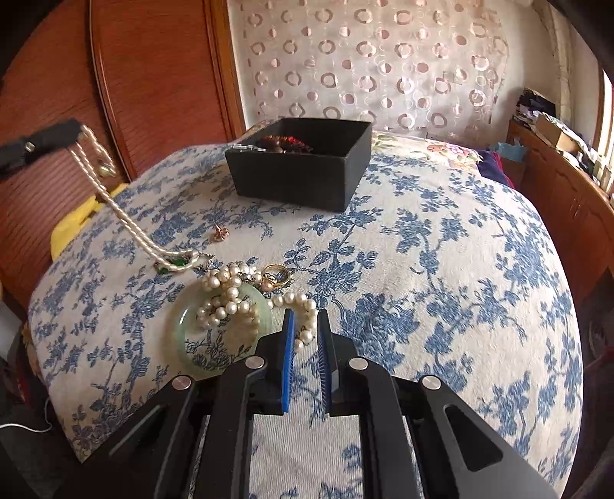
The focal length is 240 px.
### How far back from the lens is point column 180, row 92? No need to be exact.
815 millimetres

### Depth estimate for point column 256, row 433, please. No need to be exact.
101 millimetres

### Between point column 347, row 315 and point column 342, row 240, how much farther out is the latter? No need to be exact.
46 millimetres

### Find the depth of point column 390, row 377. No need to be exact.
70 millimetres

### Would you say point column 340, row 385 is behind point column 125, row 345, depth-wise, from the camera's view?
No

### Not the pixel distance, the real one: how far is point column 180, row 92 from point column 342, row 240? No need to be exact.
1190 millimetres

